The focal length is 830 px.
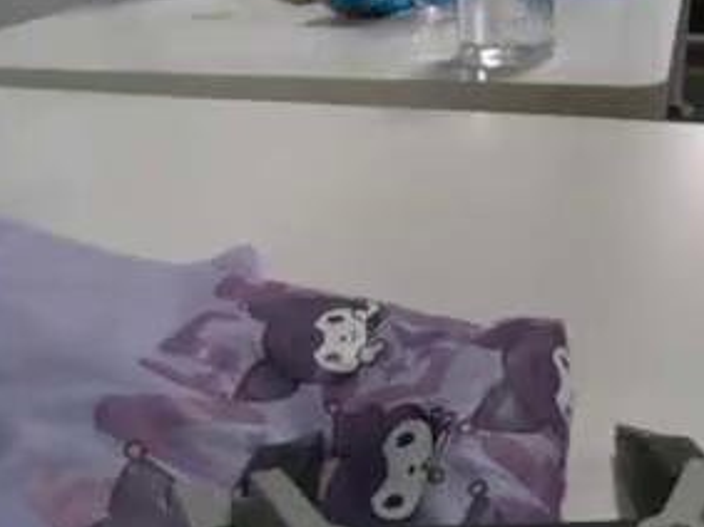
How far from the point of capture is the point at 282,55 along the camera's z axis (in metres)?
0.651

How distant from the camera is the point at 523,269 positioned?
319mm

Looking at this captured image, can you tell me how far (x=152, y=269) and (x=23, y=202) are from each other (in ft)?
0.446

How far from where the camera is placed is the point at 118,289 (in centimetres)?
32.1

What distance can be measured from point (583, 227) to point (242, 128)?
0.237 metres

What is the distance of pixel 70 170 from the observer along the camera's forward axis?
1.548ft

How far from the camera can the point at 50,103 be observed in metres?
0.590

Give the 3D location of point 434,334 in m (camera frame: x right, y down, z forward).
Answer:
(0.026, 0.022, 0.255)

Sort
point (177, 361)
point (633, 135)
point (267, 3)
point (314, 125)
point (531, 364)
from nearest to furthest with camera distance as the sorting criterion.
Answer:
point (531, 364), point (177, 361), point (633, 135), point (314, 125), point (267, 3)

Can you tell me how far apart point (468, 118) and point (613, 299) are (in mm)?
216

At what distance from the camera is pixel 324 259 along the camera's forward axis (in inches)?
13.70

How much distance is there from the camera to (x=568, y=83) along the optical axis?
52.3 centimetres

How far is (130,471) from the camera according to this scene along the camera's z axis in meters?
0.262

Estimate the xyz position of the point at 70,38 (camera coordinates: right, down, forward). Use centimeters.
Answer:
(-23.1, -18.8, 76.3)

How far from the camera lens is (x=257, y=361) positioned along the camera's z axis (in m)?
0.272

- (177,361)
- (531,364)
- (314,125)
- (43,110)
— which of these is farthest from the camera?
(43,110)

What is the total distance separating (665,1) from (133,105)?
1.527 ft

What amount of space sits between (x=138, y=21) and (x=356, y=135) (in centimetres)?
41.3

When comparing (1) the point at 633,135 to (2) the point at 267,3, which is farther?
(2) the point at 267,3

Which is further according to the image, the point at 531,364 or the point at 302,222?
the point at 302,222

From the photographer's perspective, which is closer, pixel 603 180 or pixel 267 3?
pixel 603 180

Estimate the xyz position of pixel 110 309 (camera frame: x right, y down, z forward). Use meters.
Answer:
(-0.083, 0.017, 0.308)

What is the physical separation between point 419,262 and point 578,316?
0.076m
